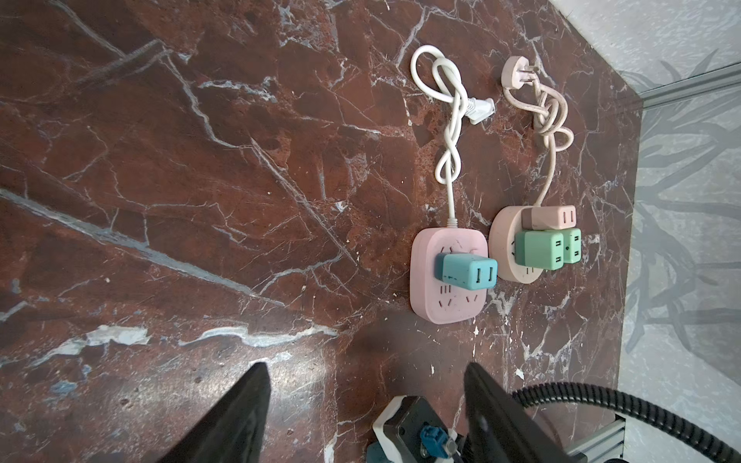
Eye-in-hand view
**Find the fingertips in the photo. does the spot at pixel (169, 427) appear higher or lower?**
In the photo, the spot at pixel (169, 427) appears lower than the fingertips.

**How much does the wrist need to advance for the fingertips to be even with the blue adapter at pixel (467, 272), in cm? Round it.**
13 cm.

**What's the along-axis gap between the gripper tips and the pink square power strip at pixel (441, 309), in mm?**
The pink square power strip at pixel (441, 309): 152 mm.

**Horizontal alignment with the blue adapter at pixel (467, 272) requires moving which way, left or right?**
Right, judging by the image.

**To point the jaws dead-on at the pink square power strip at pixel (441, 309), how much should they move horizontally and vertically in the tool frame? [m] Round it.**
The in-plane displacement from the gripper axis to the pink square power strip at pixel (441, 309) amounts to 0.08 m right and 0.11 m down.

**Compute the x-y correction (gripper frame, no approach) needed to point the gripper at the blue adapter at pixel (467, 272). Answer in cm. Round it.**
To center the blue adapter at pixel (467, 272) on the tool axis, the gripper moves 9 cm right and 5 cm down.

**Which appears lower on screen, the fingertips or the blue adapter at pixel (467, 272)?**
In the 2D image, the fingertips appear lower than the blue adapter at pixel (467, 272).

